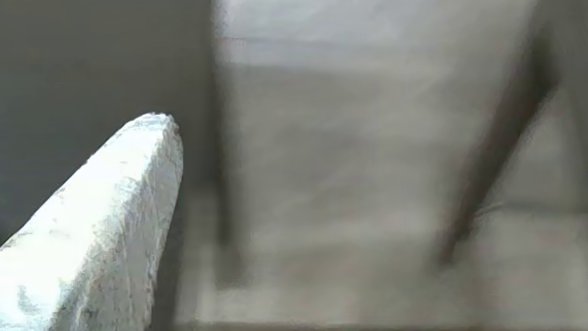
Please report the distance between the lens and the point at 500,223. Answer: Roughly 101.7 cm.
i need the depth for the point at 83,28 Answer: Around 48.0 cm.
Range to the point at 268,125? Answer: That's 112.3 cm.
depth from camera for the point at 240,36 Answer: Depth: 126.4 cm.
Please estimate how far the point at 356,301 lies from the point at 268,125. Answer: ~35.4 cm
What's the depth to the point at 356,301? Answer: I'd estimate 92.8 cm.
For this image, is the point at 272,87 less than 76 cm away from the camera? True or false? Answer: false
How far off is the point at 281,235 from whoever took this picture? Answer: It's 99.0 cm away.
